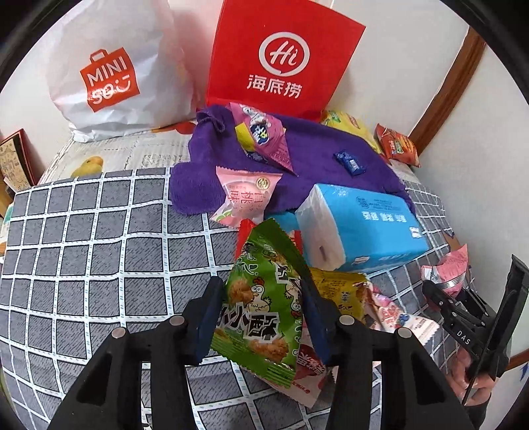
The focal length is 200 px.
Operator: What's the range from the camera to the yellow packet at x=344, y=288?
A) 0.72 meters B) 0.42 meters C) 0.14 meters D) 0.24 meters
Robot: C) 0.14 meters
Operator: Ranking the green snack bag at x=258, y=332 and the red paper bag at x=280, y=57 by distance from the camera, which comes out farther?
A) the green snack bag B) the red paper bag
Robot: B) the red paper bag
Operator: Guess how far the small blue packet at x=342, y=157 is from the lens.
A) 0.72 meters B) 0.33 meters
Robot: B) 0.33 meters
